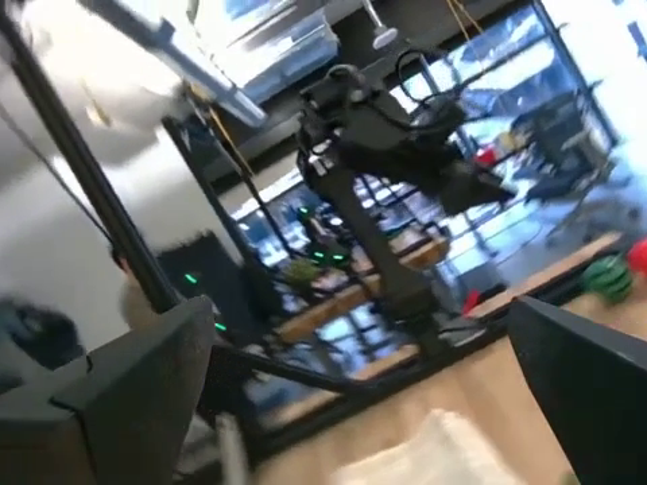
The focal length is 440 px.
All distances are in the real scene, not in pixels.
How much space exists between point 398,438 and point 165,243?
3.642 m

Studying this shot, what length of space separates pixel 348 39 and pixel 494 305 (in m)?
4.232

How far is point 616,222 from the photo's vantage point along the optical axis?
10.462 feet

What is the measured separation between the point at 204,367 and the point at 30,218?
15.132 feet

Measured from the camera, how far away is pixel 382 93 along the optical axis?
1.460 ft

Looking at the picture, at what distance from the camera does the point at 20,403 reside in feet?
0.196

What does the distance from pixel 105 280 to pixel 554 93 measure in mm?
4546

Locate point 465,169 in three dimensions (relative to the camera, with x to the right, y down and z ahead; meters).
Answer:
(0.156, -0.080, 0.478)

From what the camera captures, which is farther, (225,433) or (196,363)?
(225,433)

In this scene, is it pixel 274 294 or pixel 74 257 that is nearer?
pixel 274 294

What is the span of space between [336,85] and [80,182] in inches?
19.68

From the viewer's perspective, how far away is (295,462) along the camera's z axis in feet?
2.312

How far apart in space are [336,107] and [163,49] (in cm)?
251.0

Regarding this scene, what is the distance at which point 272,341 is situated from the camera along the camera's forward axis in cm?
187.9

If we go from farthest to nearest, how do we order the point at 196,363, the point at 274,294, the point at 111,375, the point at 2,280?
the point at 2,280 > the point at 274,294 > the point at 196,363 > the point at 111,375

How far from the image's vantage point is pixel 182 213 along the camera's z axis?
12.958ft

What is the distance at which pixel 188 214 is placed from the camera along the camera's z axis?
12.989 feet

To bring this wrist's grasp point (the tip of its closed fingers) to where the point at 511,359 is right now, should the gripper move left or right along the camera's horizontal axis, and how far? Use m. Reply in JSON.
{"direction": "right", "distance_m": 0.261}

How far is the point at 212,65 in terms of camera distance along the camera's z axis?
130.39 inches

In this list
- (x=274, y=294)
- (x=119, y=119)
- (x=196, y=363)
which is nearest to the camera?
(x=196, y=363)

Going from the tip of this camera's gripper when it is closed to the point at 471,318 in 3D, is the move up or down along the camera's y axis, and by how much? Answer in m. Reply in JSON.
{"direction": "down", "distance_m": 0.114}

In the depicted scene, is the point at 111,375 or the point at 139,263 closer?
the point at 111,375

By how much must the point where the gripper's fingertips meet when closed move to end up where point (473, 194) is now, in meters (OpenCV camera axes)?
(0.156, -0.072, 0.381)

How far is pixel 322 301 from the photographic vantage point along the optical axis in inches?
75.96

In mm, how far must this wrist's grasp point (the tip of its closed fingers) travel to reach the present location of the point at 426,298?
633

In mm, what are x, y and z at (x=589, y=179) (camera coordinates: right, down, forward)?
(2282, -536, 3687)

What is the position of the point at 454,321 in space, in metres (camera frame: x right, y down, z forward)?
(0.228, 0.137, 0.758)
